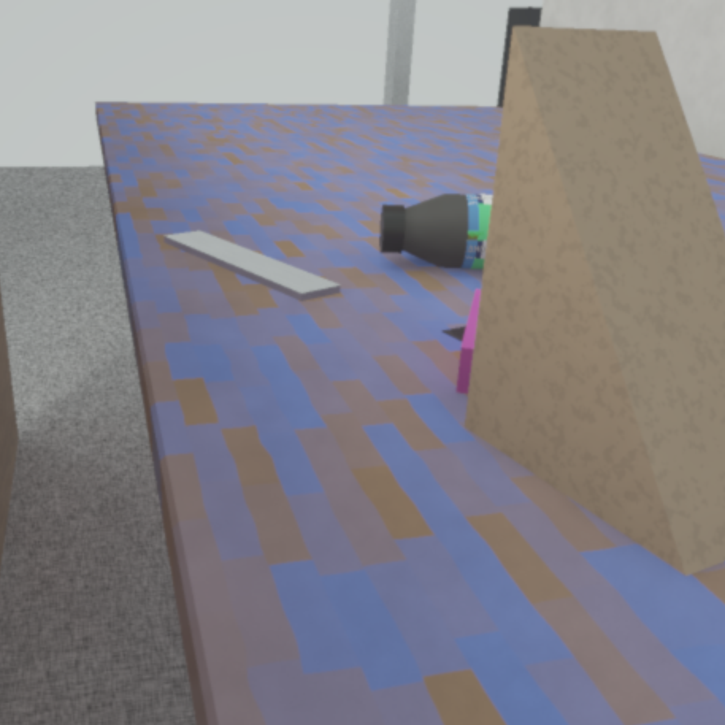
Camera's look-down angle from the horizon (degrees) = 22
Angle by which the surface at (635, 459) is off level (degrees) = 90
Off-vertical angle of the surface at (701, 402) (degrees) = 36
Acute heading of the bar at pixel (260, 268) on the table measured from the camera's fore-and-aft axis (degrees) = 43
